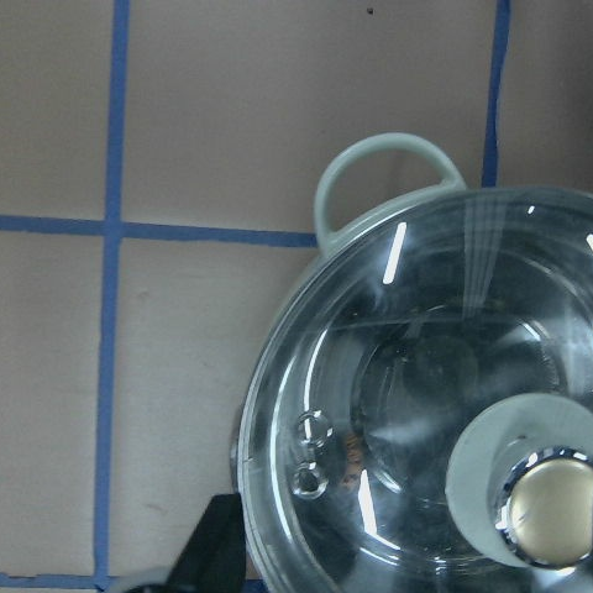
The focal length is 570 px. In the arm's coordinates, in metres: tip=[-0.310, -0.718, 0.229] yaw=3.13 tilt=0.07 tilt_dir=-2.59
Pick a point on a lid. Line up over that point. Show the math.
Lid: at (351, 414)
Where the gripper would land: (374, 377)
Gap right in the image: about -0.014 m
Gap up in the image: about -0.020 m
Image right, in the arm's axes = (cos(yaw), sin(yaw)) = (cos(3.13), sin(3.13)) = (-1.000, 0.012)
Image up, in the arm's axes = (-sin(yaw), cos(yaw)) = (-0.012, -1.000)
Move = gap right * image right + gap up * image up = -0.014 * (-1.000, 0.012) + (-0.020) * (-0.012, -1.000) = (0.014, 0.020) m
Goal = tip + move = (-0.310, -0.718) + (0.014, 0.020) = (-0.296, -0.698) m
Length of the move = sqrt(0.014^2 + 0.020^2) = 0.024 m
Already lined up (within 0.02 m)? 0.024 >= 0.02, so no
